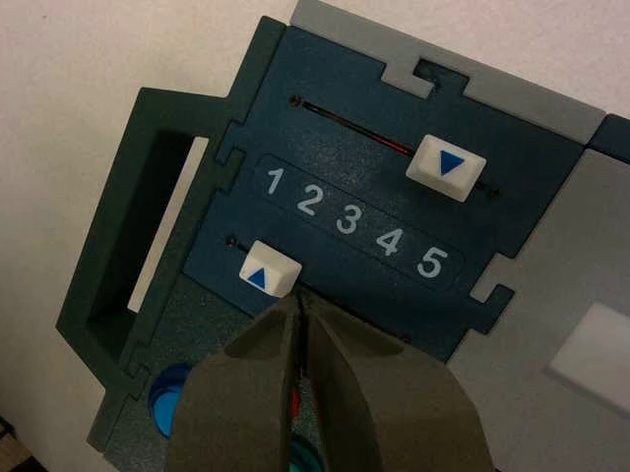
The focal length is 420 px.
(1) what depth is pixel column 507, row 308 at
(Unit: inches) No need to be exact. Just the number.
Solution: 5
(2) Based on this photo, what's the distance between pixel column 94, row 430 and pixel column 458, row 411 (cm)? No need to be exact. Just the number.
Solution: 18
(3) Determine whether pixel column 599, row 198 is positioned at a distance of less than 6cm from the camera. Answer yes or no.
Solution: no
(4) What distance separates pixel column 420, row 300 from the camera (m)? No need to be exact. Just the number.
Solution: 0.14
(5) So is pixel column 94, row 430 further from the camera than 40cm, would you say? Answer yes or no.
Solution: no
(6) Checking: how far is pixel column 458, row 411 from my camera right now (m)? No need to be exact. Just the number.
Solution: 0.07
